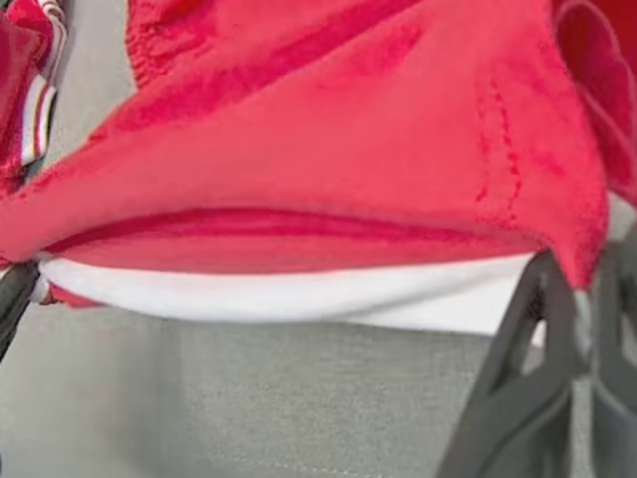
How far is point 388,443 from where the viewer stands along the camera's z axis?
0.234 metres

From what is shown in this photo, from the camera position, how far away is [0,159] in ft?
1.855

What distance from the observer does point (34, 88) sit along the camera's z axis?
1.884 ft

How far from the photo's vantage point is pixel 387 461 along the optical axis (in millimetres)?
233
